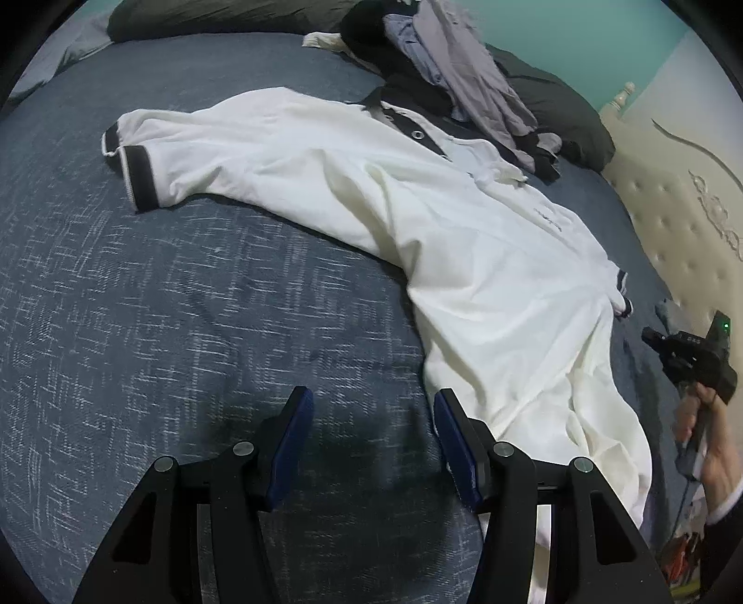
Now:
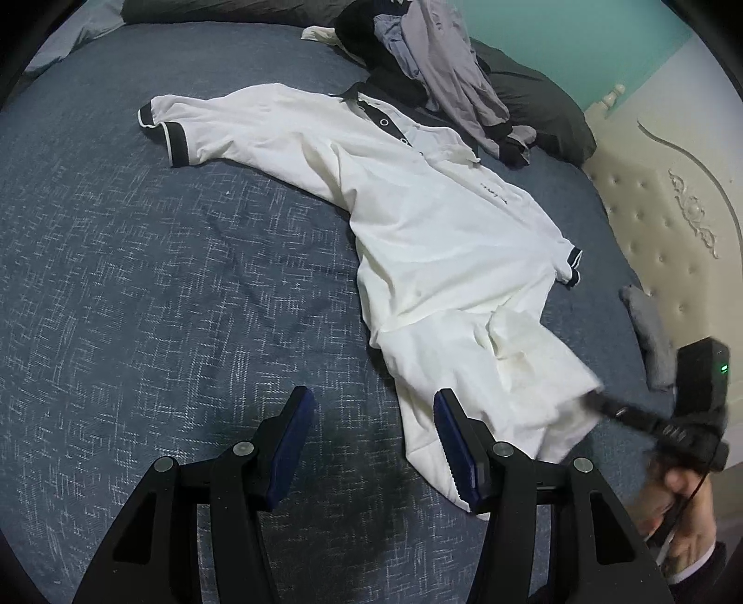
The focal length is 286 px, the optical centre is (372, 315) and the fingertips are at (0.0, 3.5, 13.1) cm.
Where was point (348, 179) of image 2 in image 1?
[405, 223]
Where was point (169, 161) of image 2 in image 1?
[132, 204]
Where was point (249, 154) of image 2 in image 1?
[247, 185]
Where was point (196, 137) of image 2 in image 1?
[168, 165]
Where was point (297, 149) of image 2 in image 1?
[318, 174]
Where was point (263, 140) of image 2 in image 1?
[268, 162]
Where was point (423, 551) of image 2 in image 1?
out of view
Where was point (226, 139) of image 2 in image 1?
[213, 165]
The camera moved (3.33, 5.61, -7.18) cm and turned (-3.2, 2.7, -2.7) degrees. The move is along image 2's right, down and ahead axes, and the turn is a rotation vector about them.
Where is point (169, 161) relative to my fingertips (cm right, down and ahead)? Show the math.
Same point in image 1: (132, 204)
Lens distortion: too large to triangulate
Depth by eye ≈ 18.3 cm
Right of the camera ≈ -18.6 cm
Down from the camera ≈ -14.0 cm
From the fingertips = (right, down, depth) - fingertips = (-18.6, -14.0, 18.3) - (0.0, 3.5, 13.1) = (-18.6, -17.5, 5.2) cm
Between the fingers? no
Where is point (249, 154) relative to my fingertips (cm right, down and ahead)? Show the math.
Same point in image 1: (247, 185)
Lens distortion: too large to triangulate
Depth by eye ≈ 21.2 cm
Right of the camera ≈ -11.2 cm
Down from the camera ≈ -14.7 cm
From the fingertips = (right, down, depth) - fingertips = (-11.2, -14.7, 21.2) - (0.0, 3.5, 13.1) = (-11.2, -18.2, 8.1) cm
Between the fingers? no
